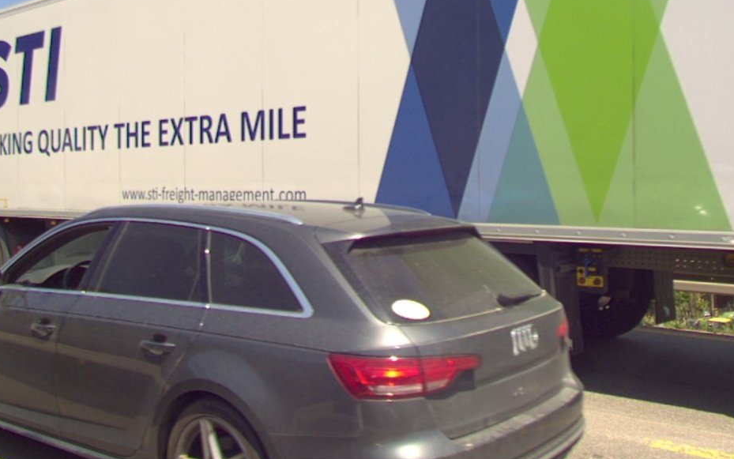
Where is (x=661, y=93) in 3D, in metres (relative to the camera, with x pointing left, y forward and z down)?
(-1.95, 5.26, -0.88)

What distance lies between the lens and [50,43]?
9.95 metres

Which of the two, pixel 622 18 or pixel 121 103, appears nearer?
pixel 622 18

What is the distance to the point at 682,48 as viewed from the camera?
16.9 ft

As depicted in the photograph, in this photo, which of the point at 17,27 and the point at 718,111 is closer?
the point at 718,111

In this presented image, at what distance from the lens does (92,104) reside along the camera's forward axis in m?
9.36

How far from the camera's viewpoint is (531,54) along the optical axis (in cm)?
582

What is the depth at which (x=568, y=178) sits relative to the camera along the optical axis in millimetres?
5678

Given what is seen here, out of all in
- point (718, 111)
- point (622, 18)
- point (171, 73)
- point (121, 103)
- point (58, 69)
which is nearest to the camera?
point (718, 111)

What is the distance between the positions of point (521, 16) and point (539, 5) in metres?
0.17

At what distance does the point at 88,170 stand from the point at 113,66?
50.8 inches

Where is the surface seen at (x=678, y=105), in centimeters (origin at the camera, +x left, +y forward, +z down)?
(-203, 519, -79)

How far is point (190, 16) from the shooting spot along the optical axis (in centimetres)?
816

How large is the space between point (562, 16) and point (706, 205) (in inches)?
63.2

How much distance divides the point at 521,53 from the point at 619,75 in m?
0.76

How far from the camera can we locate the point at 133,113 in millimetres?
8846

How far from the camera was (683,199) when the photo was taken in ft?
17.1

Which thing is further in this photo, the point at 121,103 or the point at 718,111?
the point at 121,103

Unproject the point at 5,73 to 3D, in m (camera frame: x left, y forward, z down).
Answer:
(5.05, 10.68, -2.12)

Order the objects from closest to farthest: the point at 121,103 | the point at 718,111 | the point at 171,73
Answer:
the point at 718,111
the point at 171,73
the point at 121,103

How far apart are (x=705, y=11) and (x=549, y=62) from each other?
1.08 m

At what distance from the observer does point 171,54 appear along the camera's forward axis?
8.38 metres

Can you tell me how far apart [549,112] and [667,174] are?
928 millimetres
